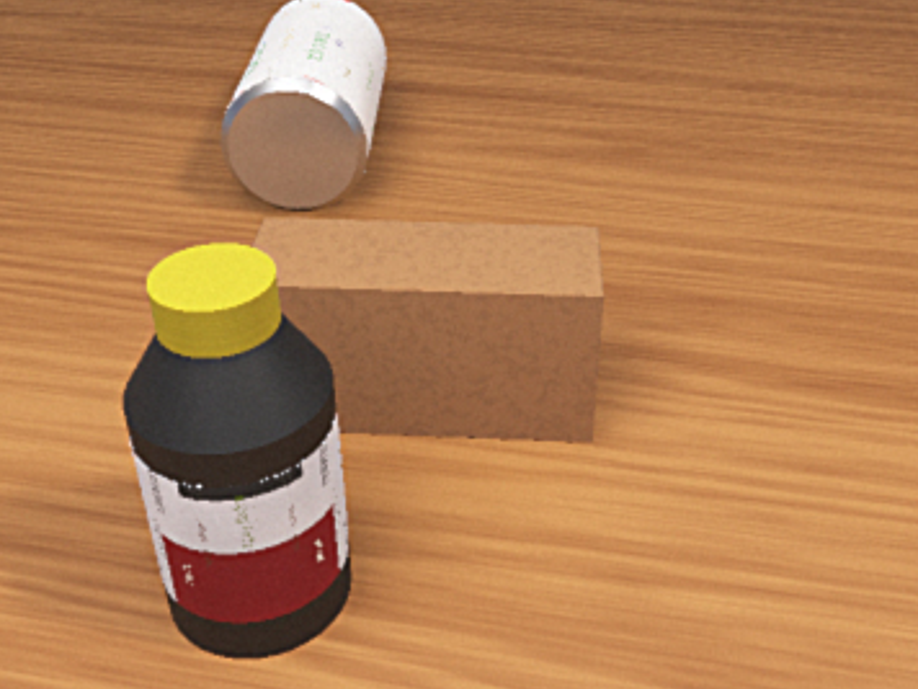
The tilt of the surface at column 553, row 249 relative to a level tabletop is 0 deg.
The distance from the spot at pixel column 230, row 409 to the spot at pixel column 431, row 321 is 101 mm.
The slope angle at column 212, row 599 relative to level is 90 deg.
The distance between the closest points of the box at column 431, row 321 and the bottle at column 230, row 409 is 41 mm.
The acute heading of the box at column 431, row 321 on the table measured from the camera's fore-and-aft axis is 86 deg.
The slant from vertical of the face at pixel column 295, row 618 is 1 deg.
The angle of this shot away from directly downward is 54 deg.
